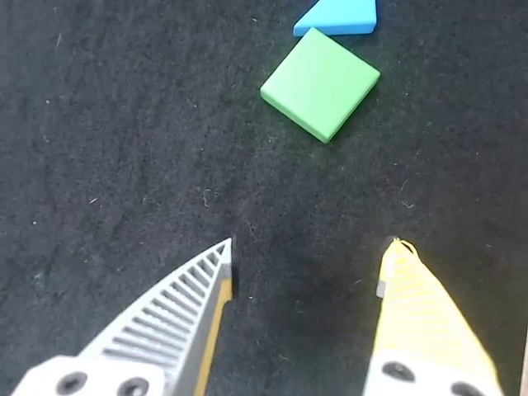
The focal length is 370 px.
Q: The gripper's maximum opening is 0.63 inches. Is the green square narrow enough to go between the fingers?
A. No
B. Yes
A: A. No
Q: From the green square located at [322, 82], in which camera directions and by how much does the small blue triangle located at [334, 16] lie? Left/right, up/down, forward/back please.
A. 0 inches to the right, 1 inch up and 0 inches forward
B. 0 inches to the right, 1 inch down and 0 inches forward
A: A. 0 inches to the right, 1 inch up and 0 inches forward
